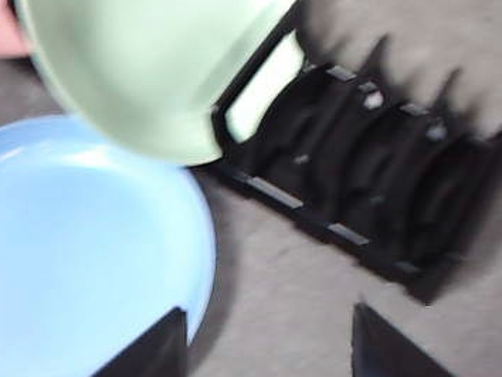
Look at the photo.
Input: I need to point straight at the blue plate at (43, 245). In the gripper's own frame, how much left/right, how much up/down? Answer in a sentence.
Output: Move 13.9 cm to the left and 11.3 cm down.
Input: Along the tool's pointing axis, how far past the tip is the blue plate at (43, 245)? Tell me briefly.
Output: 25.0 cm ahead.
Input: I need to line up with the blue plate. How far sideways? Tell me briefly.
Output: 13.9 cm to the left, approximately.
